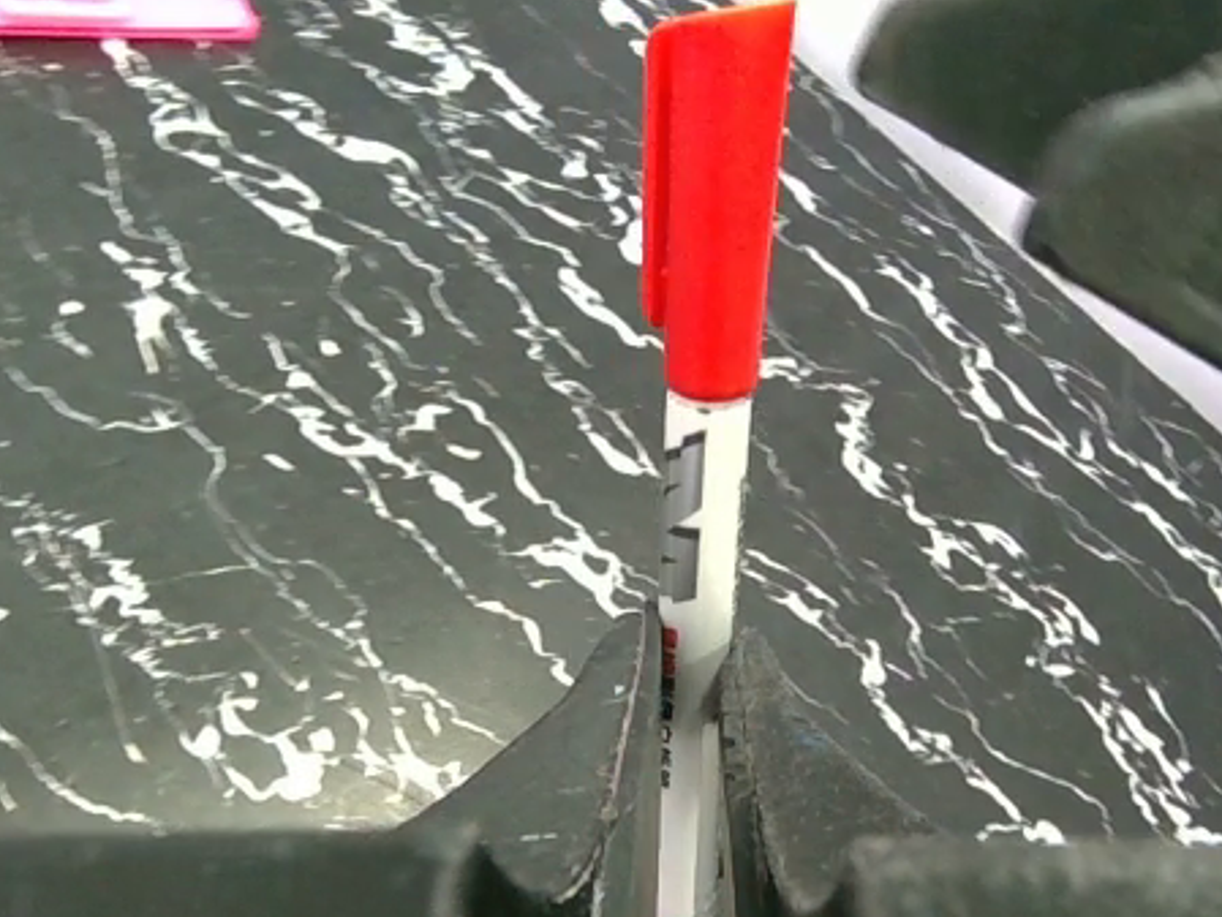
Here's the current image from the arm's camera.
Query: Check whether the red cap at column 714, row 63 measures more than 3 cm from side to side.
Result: no
